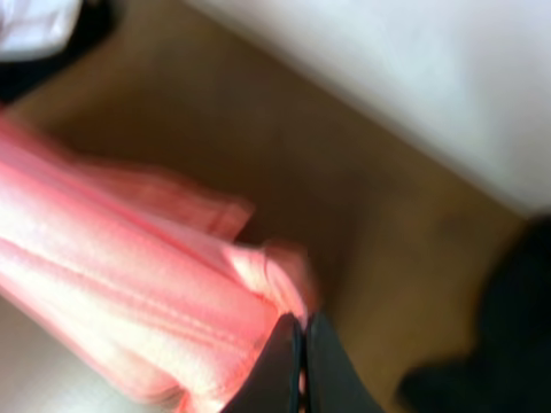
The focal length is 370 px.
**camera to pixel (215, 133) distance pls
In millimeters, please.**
501 mm

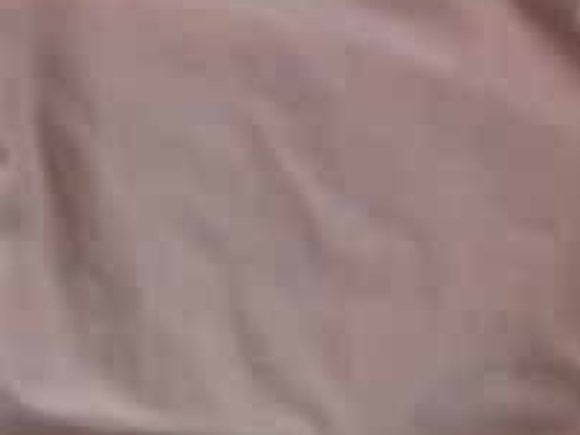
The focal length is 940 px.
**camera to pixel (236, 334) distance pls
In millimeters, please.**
320 mm

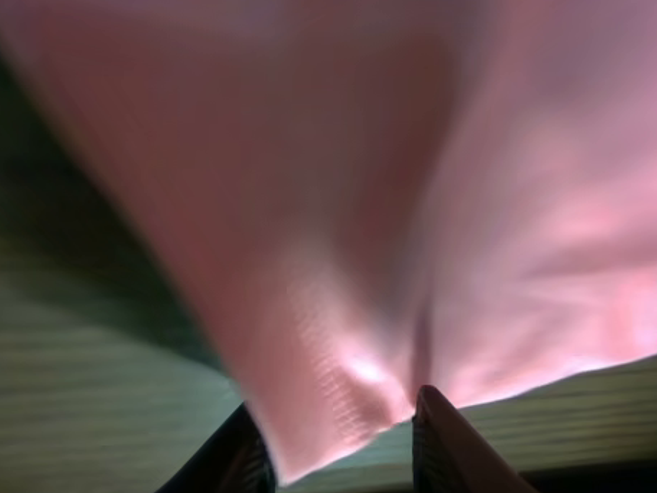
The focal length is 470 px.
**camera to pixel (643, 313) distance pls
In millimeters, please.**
95 mm

